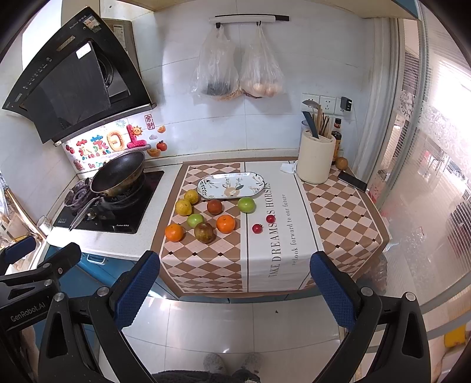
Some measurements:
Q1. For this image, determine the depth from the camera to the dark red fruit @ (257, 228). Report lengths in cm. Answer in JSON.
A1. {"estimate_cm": 59.4}

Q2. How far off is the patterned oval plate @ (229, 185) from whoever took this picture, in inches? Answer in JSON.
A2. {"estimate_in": 30.6}

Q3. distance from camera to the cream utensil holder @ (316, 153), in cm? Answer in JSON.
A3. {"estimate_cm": 65.7}

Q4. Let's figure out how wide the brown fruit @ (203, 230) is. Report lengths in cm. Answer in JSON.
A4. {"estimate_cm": 6.1}

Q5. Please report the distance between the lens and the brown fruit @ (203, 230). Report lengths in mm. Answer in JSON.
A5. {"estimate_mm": 561}

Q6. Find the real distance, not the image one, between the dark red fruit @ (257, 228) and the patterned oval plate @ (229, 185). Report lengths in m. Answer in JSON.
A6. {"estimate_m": 0.259}

